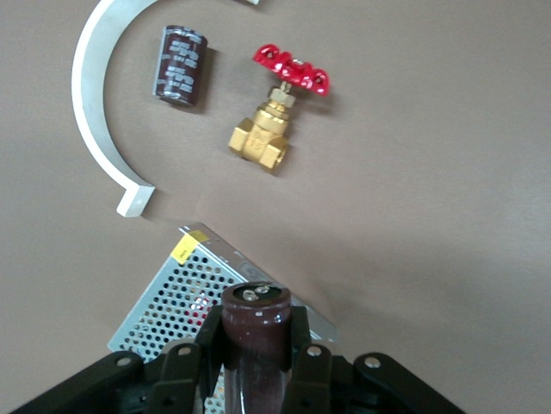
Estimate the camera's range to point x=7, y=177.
about 26.9 centimeters

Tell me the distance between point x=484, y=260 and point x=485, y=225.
about 2.5 centimeters

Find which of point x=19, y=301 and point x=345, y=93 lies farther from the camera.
point x=19, y=301

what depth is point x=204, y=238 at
about 22.6 centimeters

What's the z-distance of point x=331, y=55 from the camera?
about 23.2 centimeters

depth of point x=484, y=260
about 22.9 centimeters

